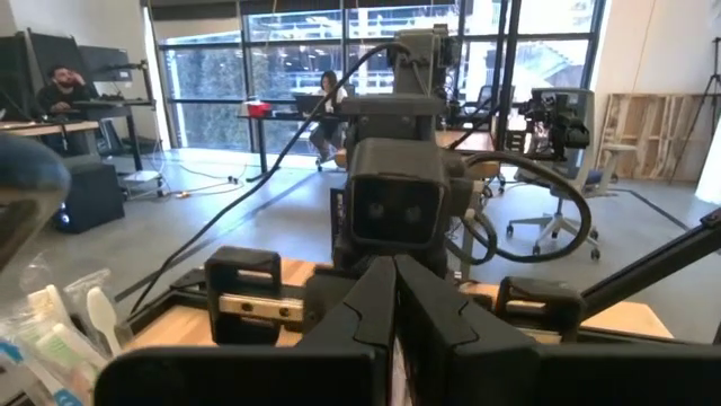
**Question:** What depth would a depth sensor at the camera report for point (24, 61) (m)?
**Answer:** 3.17

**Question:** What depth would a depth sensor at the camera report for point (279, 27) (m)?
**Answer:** 4.42

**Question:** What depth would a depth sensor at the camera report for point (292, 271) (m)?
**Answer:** 0.66

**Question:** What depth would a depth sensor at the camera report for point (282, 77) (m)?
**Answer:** 4.59

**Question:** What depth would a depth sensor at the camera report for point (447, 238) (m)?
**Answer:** 0.19

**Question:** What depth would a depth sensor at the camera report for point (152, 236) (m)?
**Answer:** 2.88

